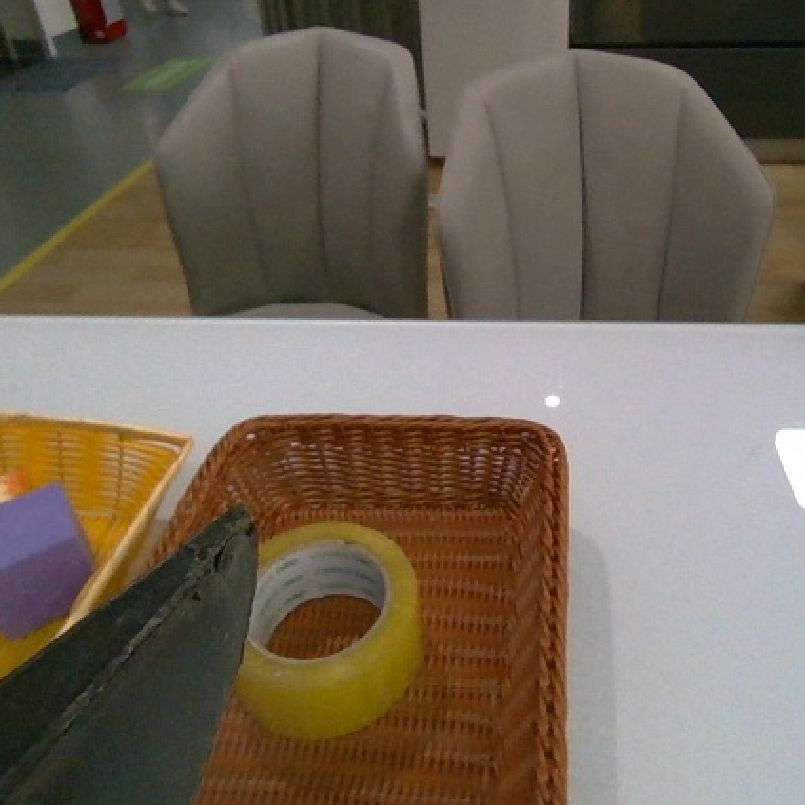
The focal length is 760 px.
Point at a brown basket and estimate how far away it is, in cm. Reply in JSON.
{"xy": [467, 493], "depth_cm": 54.2}
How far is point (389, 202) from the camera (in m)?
1.19
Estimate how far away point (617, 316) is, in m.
1.12
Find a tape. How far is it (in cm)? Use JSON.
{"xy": [328, 697], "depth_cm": 38.6}
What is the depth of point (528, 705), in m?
0.39
